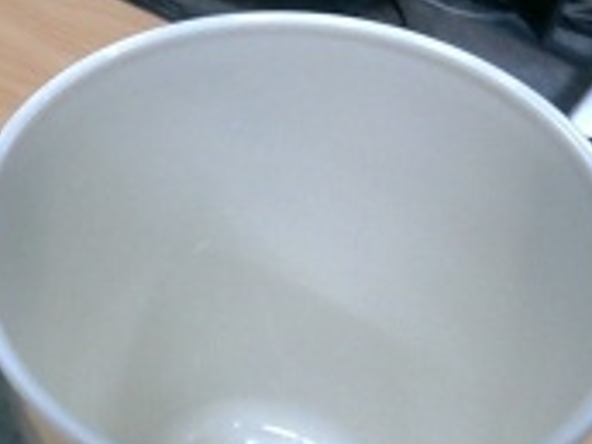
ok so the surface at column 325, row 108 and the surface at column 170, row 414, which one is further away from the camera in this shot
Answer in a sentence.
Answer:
Of the surface at column 325, row 108 and the surface at column 170, row 414, the one with the larger depth is the surface at column 170, row 414.
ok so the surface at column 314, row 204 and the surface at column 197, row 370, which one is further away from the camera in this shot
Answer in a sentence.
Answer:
Of the surface at column 314, row 204 and the surface at column 197, row 370, the one with the larger depth is the surface at column 197, row 370.
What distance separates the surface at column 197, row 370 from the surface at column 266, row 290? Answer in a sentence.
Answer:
The estimated distance from the surface at column 266, row 290 to the surface at column 197, row 370 is 0.021 m.
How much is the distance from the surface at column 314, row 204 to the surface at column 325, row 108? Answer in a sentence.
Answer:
The direct distance between the surface at column 314, row 204 and the surface at column 325, row 108 works out to 0.018 m.
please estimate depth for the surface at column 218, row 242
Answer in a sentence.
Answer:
From where the picture was taken, the surface at column 218, row 242 is about 0.118 m away.
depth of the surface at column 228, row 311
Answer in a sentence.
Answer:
The distance from the camera to the surface at column 228, row 311 is 0.128 m.
